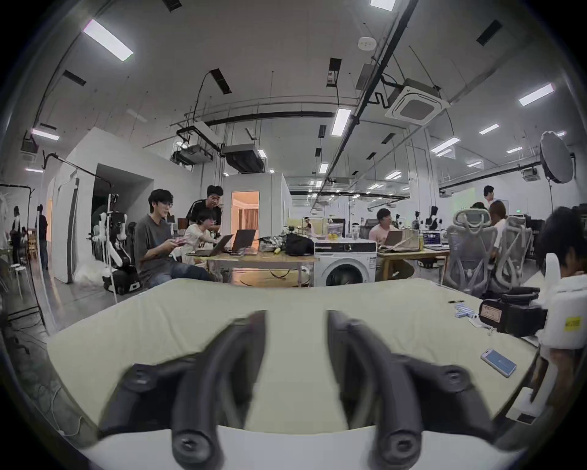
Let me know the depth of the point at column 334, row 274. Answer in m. 1.51 metres
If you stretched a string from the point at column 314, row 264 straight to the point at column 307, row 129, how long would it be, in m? 6.84 metres
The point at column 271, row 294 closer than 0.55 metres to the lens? no
